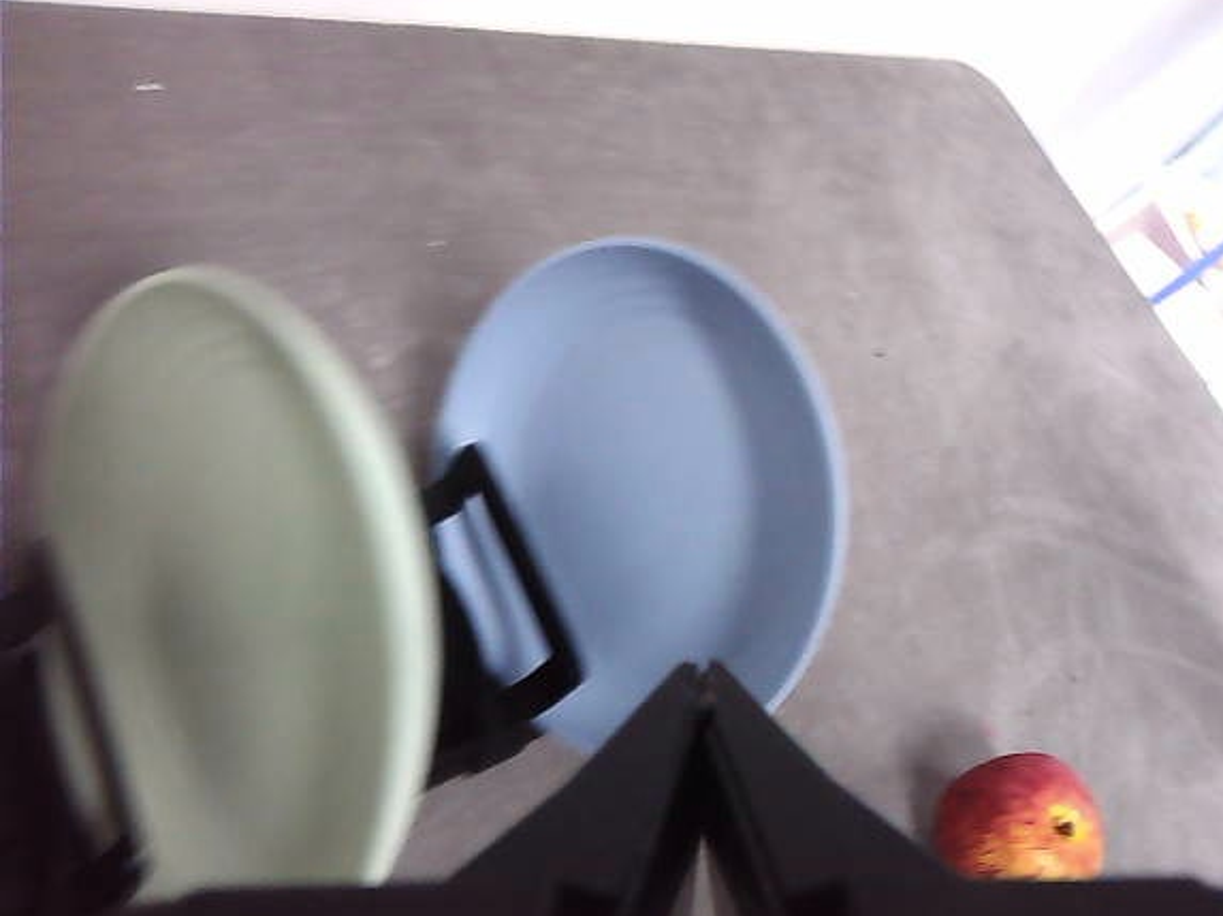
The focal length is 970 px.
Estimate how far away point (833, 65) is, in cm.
84.3
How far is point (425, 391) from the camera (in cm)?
48.5
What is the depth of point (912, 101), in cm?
88.1
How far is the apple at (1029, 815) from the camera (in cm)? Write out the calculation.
True size ≈ 7.7 cm
Opposite edges: (933, 815), (1100, 815)
Size in the image = 1100 - 933 = 167 px
Depth = focal length * true size / size in the image = 970 * 7.7 / 167 = 44.7 cm
